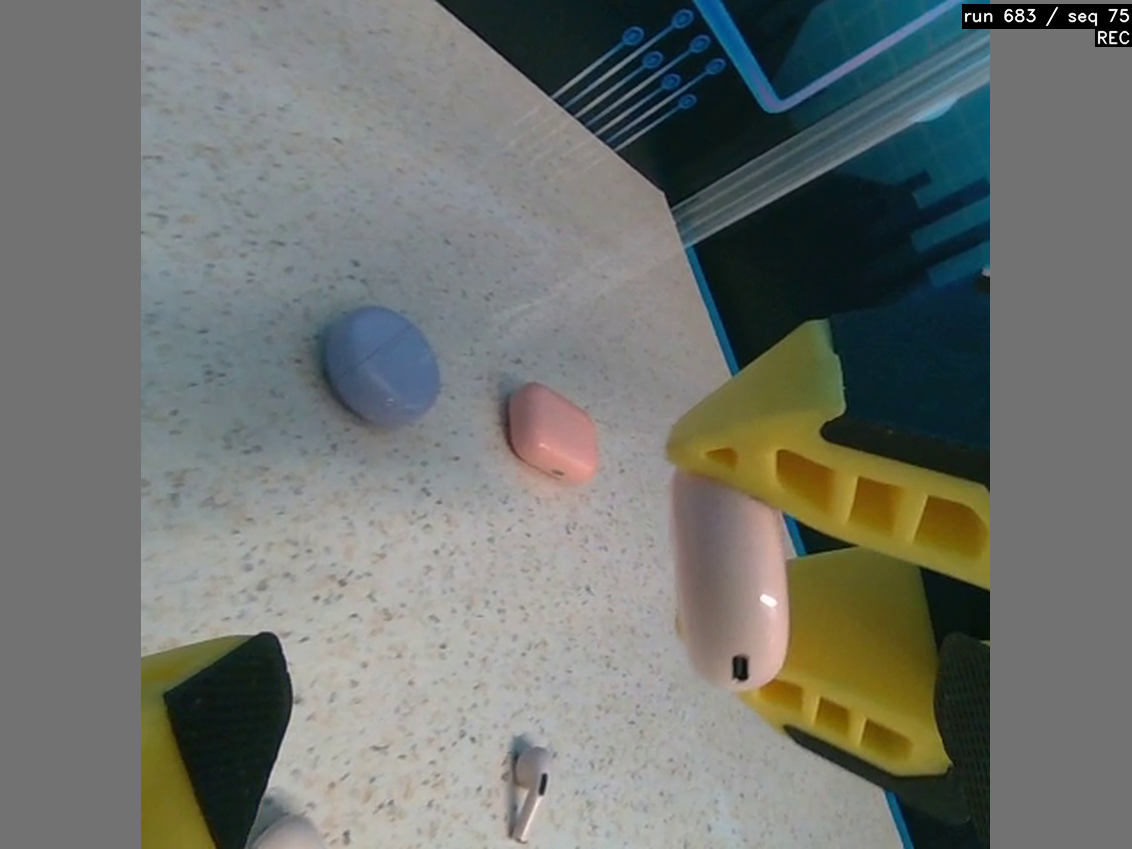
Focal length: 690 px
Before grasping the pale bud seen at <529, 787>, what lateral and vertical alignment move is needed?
Left: 3.1 cm / down: 16.6 cm.
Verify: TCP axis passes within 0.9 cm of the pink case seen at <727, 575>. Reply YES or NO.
NO.
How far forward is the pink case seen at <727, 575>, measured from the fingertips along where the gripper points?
Approx. 3.1 cm.
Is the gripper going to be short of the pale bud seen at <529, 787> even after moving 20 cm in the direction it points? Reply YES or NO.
NO.
